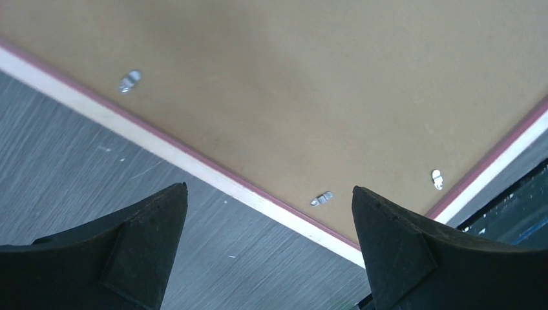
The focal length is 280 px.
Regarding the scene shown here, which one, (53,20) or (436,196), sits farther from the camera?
(436,196)

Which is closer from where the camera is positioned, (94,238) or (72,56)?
(94,238)

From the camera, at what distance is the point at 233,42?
21.4cm

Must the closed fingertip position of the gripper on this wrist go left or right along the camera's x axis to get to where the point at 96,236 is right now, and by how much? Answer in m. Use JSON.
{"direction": "left", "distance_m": 0.047}

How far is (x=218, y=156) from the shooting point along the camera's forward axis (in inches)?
10.04

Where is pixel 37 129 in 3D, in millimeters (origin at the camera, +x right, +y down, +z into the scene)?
(-202, -23, 236)

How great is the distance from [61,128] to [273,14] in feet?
0.665

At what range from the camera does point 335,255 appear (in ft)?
1.035

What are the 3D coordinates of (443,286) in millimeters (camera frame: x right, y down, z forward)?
(43, 33, 69)

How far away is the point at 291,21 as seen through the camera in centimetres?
21.1

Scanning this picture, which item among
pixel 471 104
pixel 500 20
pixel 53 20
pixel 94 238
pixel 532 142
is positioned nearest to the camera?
pixel 94 238

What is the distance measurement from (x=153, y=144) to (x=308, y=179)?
144 millimetres

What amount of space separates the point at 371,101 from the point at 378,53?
0.040 meters

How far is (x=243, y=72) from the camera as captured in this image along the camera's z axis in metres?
0.224

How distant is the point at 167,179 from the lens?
26.3 centimetres

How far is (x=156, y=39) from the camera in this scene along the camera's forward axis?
0.210 metres

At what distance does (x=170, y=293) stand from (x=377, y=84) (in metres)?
0.312

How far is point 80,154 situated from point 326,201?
0.769 ft

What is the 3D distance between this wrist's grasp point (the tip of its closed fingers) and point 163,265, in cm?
6.2

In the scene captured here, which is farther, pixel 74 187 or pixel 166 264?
pixel 74 187

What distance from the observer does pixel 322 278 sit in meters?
0.327

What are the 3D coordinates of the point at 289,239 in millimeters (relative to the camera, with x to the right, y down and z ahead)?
(17, 89, 301)

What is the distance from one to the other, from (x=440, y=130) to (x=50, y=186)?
367mm

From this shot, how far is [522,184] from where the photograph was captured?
29.4 centimetres

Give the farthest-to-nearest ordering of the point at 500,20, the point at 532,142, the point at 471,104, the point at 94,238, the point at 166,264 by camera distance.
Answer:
the point at 532,142, the point at 471,104, the point at 500,20, the point at 166,264, the point at 94,238

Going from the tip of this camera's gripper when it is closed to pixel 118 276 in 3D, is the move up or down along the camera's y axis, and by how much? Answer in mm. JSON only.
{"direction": "down", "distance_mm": 18}

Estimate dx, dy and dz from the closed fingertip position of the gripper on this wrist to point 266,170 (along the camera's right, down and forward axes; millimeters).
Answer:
(-4, -5, 115)
